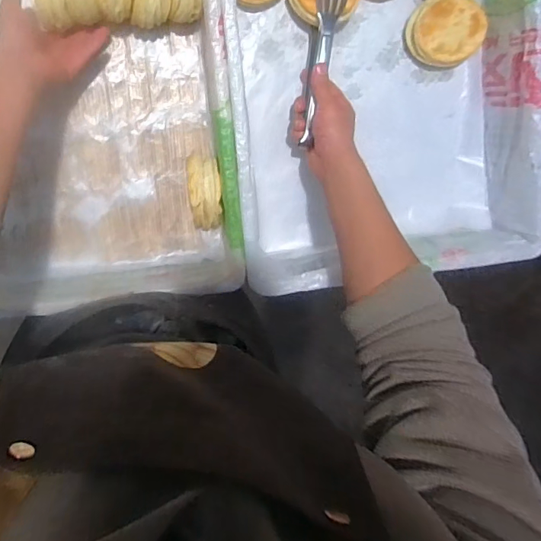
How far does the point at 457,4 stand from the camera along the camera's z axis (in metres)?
0.631

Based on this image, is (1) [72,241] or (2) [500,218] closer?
(1) [72,241]

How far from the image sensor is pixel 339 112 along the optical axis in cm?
57.4

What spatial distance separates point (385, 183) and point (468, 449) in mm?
449

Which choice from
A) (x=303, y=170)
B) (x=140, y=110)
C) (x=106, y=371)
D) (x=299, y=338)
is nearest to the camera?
(x=106, y=371)

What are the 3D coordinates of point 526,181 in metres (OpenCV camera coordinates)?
(0.342, -0.132, 0.668)

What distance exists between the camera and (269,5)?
600 mm

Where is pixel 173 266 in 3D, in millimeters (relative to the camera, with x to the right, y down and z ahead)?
(-147, -12, 663)

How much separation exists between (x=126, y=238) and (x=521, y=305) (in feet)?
5.973

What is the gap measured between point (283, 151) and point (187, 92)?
17.2 cm

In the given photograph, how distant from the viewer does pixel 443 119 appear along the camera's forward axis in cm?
72.4

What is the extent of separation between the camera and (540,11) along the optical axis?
1.884ft

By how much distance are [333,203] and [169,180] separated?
0.820 feet

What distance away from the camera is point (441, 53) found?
0.651 metres

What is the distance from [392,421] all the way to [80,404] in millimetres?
256

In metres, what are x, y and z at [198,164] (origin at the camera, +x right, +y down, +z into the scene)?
(-0.098, -0.145, 0.582)

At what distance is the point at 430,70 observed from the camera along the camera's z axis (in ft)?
2.262

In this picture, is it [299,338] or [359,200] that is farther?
[299,338]

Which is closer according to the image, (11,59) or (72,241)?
(11,59)

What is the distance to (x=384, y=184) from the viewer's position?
736mm

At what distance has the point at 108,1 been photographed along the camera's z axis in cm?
47.8

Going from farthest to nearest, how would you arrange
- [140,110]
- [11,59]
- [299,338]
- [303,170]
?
[299,338], [303,170], [140,110], [11,59]

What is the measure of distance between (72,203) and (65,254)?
0.083m
